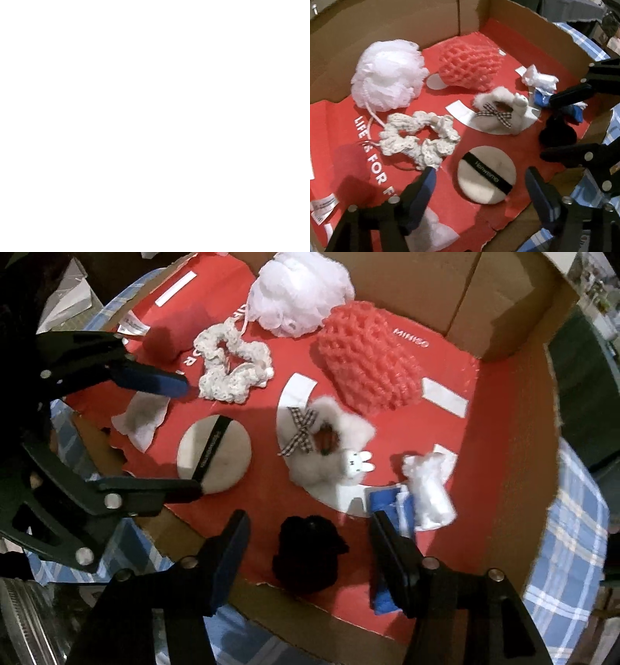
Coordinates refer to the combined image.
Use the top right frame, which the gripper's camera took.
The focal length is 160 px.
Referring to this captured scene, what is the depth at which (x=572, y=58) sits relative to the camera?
0.16 m

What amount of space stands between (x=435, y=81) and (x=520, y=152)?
0.14 m

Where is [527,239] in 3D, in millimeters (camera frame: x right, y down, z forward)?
(44, 84, 87)

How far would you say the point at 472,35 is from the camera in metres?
0.25

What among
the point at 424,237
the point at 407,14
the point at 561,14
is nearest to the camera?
the point at 424,237

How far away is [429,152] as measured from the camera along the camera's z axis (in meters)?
0.13

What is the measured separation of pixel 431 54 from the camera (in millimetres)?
224

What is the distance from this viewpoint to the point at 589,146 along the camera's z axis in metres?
0.09

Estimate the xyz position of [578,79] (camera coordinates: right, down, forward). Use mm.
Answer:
(157, -66, 170)

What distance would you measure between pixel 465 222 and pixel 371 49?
196mm

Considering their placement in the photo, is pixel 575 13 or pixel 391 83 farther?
pixel 575 13

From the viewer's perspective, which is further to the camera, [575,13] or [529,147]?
[575,13]

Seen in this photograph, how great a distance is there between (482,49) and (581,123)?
6.16 inches

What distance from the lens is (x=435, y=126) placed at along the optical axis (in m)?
0.15

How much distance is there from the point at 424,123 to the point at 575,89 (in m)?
0.16

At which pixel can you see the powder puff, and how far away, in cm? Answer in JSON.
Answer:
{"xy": [487, 174], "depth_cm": 13.3}

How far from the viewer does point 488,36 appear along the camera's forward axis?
0.25 meters

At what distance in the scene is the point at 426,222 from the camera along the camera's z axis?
0.12m
